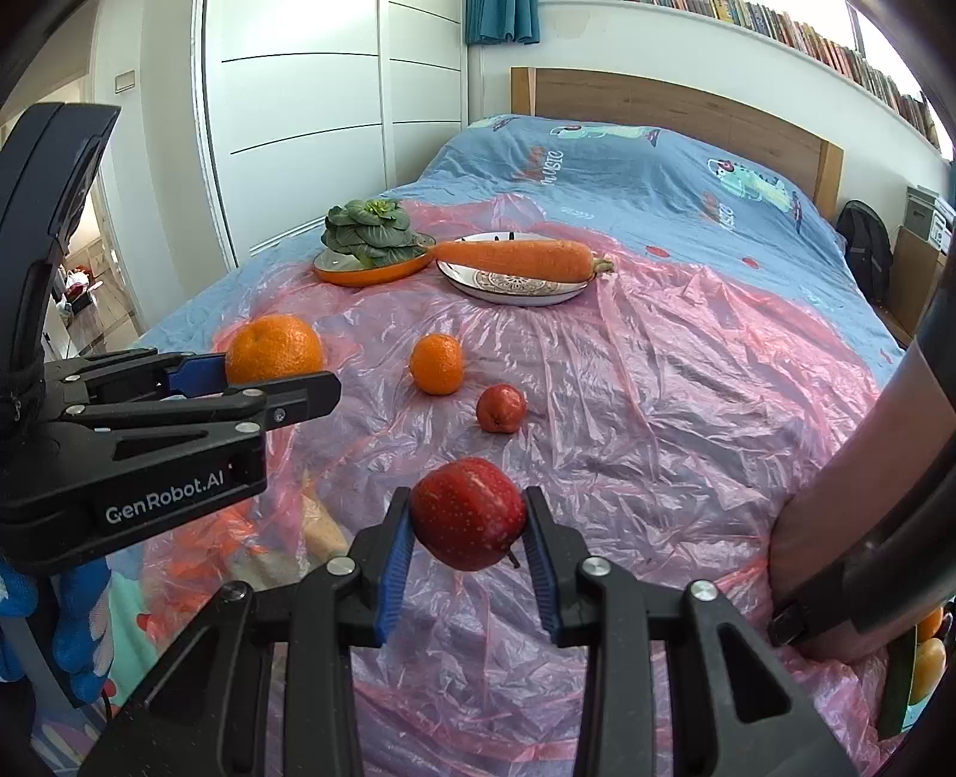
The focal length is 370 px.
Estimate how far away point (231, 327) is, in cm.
35.3
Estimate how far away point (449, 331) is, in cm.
32.2
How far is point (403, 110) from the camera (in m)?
1.11
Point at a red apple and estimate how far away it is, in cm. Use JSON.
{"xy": [469, 513], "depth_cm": 9.9}
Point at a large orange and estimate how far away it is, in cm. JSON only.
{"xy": [273, 346], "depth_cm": 12.8}
